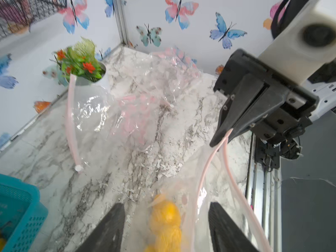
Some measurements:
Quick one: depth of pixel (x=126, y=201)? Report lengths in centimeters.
around 37.1 centimeters

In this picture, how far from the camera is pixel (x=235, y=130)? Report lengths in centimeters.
around 14.0 centimeters

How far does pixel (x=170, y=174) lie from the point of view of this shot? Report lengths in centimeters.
around 41.7 centimeters

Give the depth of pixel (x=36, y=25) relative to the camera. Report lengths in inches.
around 17.0 inches

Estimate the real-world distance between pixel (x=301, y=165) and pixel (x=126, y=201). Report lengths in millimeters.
around 547 millimeters

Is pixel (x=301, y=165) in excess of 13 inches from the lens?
yes

